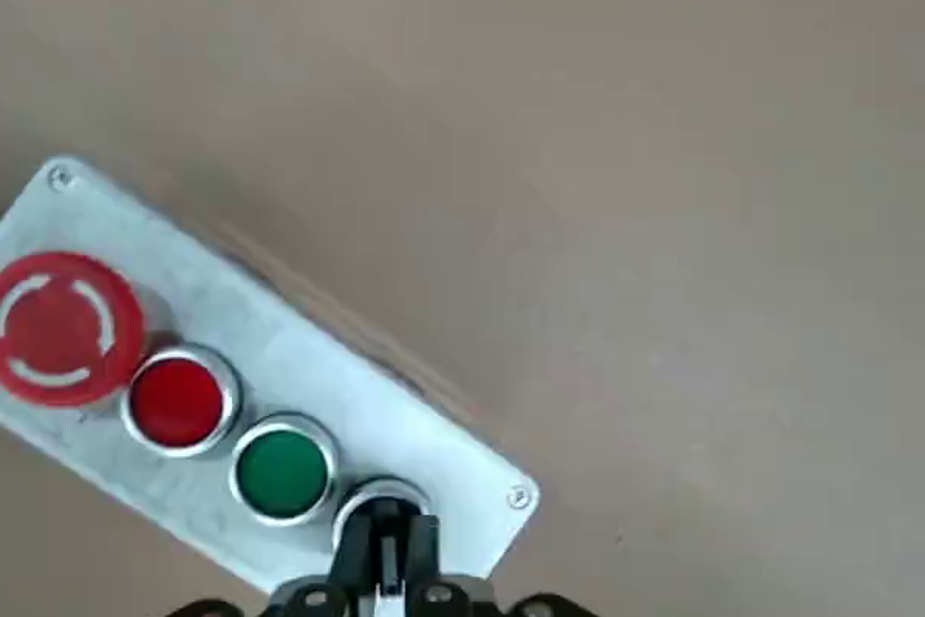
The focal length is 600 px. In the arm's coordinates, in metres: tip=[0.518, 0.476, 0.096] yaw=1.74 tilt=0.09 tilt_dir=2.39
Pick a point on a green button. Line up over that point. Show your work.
Green button: at (283, 475)
Going straight down, the gripper lands at: (396, 455)
Gap right in the image ~ -0.031 m
Gap up in the image ~ 0.017 m, after correcting for the viewing angle (in raw pixels, the point is below the landing spot)
Image right, in the arm's axes = (cos(yaw), sin(yaw)) = (cos(1.74), sin(1.74)) = (-0.168, 0.986)
Image up, in the arm's axes = (-sin(yaw), cos(yaw)) = (-0.986, -0.168)
Move = gap right * image right + gap up * image up = -0.031 * (-0.168, 0.986) + 0.017 * (-0.986, -0.168) = (-0.012, -0.033) m
Goal = tip + move = (0.518, 0.476) + (-0.012, -0.033) = (0.506, 0.443) m
Distance to move = sqrt((-0.012)**2 + (-0.033)**2) = 0.035 m
Lined up before the move (within 0.02 m)? 0.035 >= 0.02, so no
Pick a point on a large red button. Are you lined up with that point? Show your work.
Large red button: at (61, 320)
Going straight down, the gripper lands at: (396, 455)
Gap right in the image ~ -0.081 m
Gap up in the image ~ 0.059 m
Image right, in the arm's axes = (cos(yaw), sin(yaw)) = (cos(1.74), sin(1.74)) = (-0.168, 0.986)
Image up, in the arm's axes = (-sin(yaw), cos(yaw)) = (-0.986, -0.168)
Move = gap right * image right + gap up * image up = -0.081 * (-0.168, 0.986) + 0.059 * (-0.986, -0.168) = (-0.045, -0.090) m
Goal = tip + move = (0.518, 0.476) + (-0.045, -0.090) = (0.473, 0.386) m
Distance to move = sqrt((-0.045)**2 + (-0.090)**2) = 0.101 m
Lined up (within 0.02 m)? 0.101 >= 0.02, so no
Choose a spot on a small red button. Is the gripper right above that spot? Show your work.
Small red button: at (177, 399)
Going straight down, the gripper lands at: (396, 455)
Gap right in the image ~ -0.057 m
Gap up in the image ~ 0.038 m
Image right, in the arm's axes = (cos(yaw), sin(yaw)) = (cos(1.74), sin(1.74)) = (-0.168, 0.986)
Image up, in the arm's axes = (-sin(yaw), cos(yaw)) = (-0.986, -0.168)
Move = gap right * image right + gap up * image up = -0.057 * (-0.168, 0.986) + 0.038 * (-0.986, -0.168) = (-0.028, -0.063) m
Goal = tip + move = (0.518, 0.476) + (-0.028, -0.063) = (0.490, 0.413) m
Distance to move = sqrt((-0.028)**2 + (-0.063)**2) = 0.069 m
Lined up (within 0.02 m)? 0.069 >= 0.02, so no
